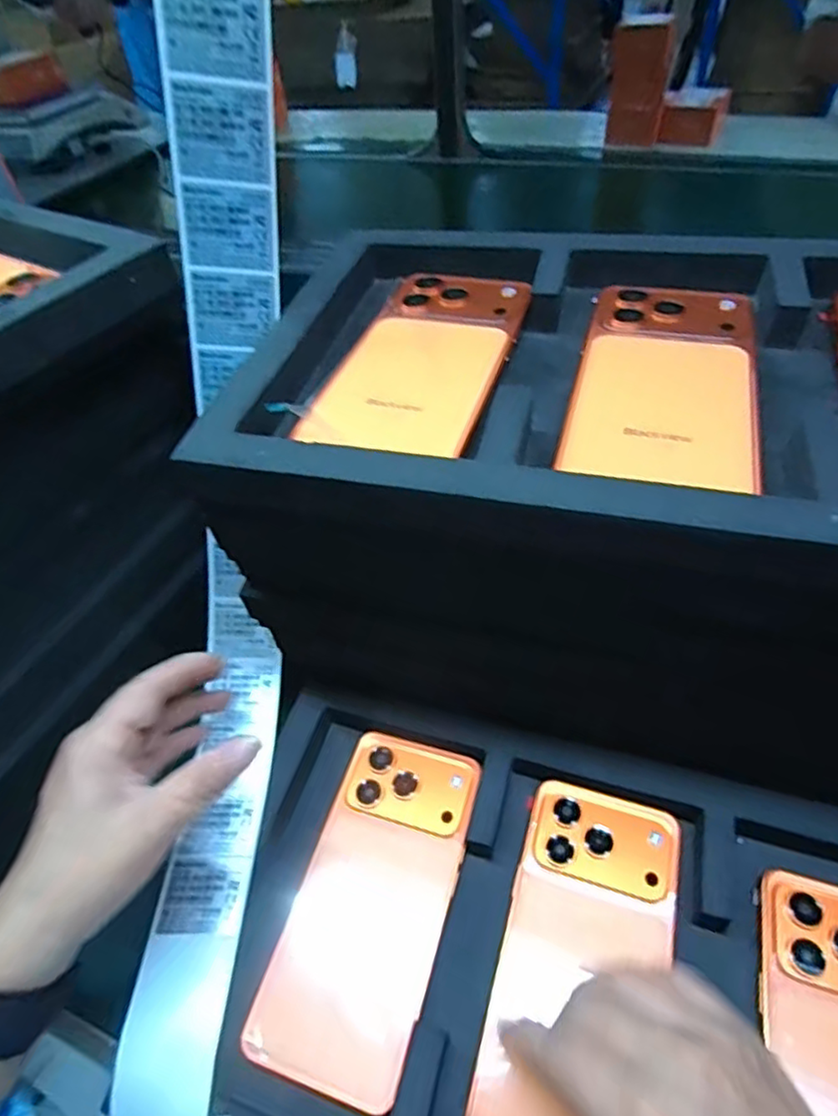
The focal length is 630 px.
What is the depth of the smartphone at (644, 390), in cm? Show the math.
Edge pixels: (553, 462), (761, 462)
Actual span across the view: about 9.3 cm
Apparent span = 761 - 553 = 208 px
Depth = focal length * actual span / apparent span = 630 * 9.3 / 208 = 28.2 cm
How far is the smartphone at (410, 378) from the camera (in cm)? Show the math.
Edge pixels: (291, 438), (530, 288)
Actual span across the view: about 13.6 cm
Apparent span = sqrt((530 - 291)^2 + (438 - 288)^2) = 282 px
Depth = focal length * actual span / apparent span = 630 * 13.6 / 282 = 30.4 cm
